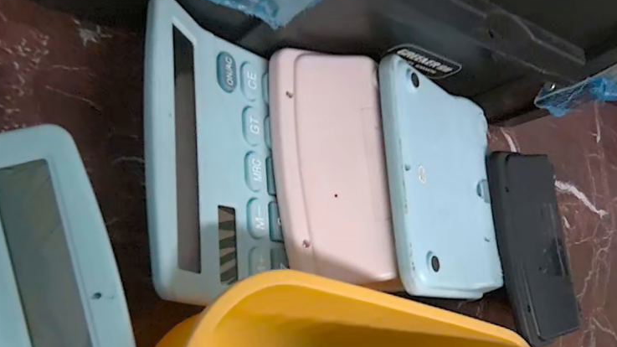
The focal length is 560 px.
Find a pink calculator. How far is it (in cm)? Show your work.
Pixel: (331, 183)
Opposite edges: (273, 172), (385, 161)
Apparent size = √((385 − 273)² + (172 − 161)²) = 113 px
True size ≈ 5.9 cm
Depth = focal length × true size / apparent size = 560 × 5.9 / 113 = 29.2 cm
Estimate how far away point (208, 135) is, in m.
0.254
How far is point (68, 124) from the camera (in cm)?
24.0
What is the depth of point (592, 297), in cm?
54.9
